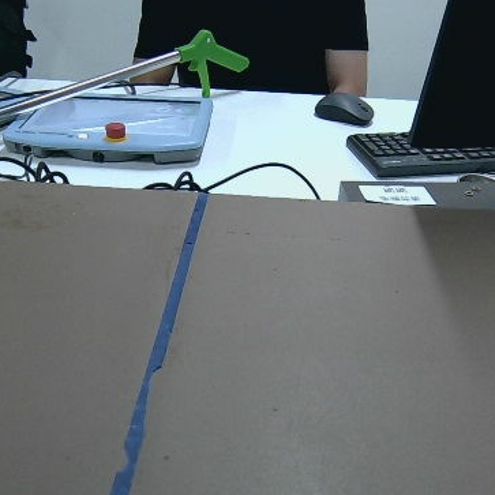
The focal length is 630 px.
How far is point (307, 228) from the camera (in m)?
0.581
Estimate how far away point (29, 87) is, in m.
1.150
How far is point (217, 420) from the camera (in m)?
0.380
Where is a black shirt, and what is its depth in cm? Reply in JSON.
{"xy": [284, 32], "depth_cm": 132.3}
